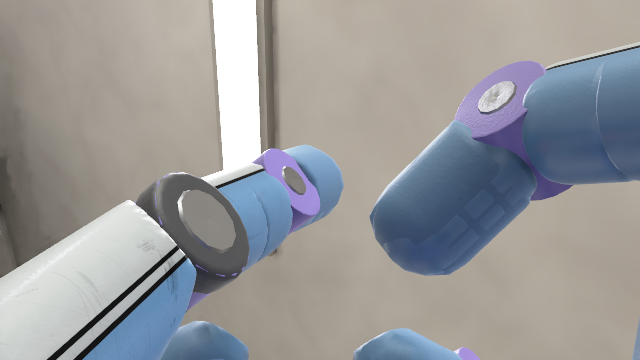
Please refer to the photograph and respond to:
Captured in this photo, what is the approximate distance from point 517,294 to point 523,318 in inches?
3.94

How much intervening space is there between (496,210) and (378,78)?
206.1 cm

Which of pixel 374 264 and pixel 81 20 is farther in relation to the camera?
pixel 81 20

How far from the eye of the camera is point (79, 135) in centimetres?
346.4

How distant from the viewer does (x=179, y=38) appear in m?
2.659

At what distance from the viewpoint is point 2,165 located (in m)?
4.225

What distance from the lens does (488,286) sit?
85.80 inches

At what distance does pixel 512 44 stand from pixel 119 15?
6.332 feet

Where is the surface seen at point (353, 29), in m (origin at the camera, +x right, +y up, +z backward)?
(0.122, 0.547, -2.112)

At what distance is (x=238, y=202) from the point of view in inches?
4.48

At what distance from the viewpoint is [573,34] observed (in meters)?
1.692

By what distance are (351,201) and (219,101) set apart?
735 mm

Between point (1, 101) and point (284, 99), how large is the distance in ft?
8.060

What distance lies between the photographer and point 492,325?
7.328ft

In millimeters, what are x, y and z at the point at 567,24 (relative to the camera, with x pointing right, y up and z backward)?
(720, 452, -1691)

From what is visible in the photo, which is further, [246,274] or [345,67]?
[246,274]

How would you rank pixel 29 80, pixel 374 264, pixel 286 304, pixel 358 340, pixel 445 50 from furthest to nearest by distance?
pixel 29 80 → pixel 286 304 → pixel 358 340 → pixel 374 264 → pixel 445 50

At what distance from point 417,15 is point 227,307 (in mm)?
1979

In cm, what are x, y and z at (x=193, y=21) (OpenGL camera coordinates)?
(-55.9, 70.0, -256.7)

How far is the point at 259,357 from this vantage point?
3.222m

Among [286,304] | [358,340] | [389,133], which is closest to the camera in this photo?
[389,133]

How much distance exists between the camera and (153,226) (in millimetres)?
90

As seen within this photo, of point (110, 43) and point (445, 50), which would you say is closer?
point (445, 50)
